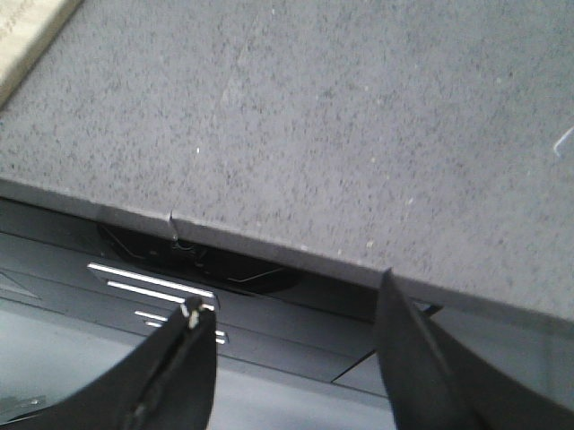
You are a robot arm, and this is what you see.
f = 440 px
### What advance is still needed to bring the fingertips level with the wooden cutting board near (30, 22)?
1: 30 cm
2: 20 cm
3: 45 cm
1: 30 cm

### Determine the left-right offset of the wooden cutting board near (30, 22) from the fingertips.
1: left by 22 cm
2: right by 22 cm
1: left by 22 cm

### wrist cam says up or down from the gripper's centerline for the wooden cutting board near (30, 22)?
1: up
2: down
1: up

